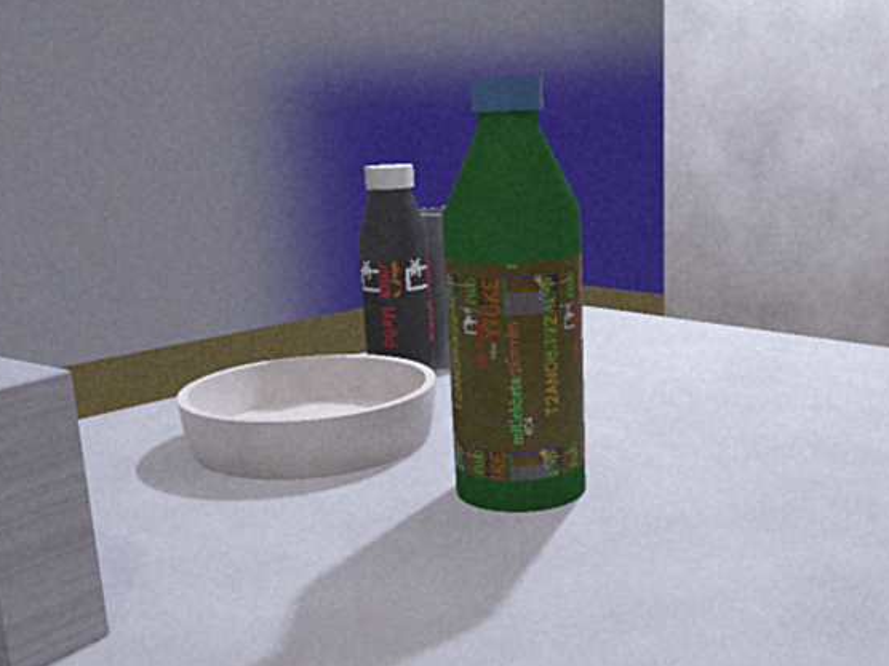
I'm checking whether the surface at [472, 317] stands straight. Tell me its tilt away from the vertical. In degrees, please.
0
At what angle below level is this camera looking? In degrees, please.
12
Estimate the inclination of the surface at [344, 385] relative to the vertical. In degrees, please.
10
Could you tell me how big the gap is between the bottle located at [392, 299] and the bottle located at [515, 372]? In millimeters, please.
163
